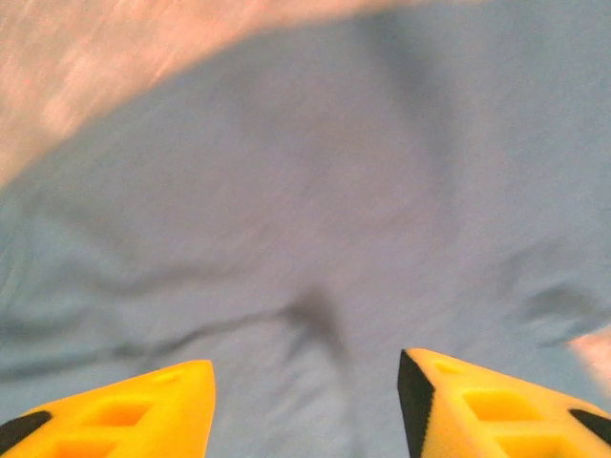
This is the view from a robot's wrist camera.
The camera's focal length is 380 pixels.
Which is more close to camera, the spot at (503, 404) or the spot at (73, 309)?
The spot at (503, 404)

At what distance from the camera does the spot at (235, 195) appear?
7.2 in

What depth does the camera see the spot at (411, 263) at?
7.7 in

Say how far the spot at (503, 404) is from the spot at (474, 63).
6.5 in

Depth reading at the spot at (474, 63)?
7.1 in

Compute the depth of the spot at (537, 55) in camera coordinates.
7.2 in

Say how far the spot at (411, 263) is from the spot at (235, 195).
3.8 in

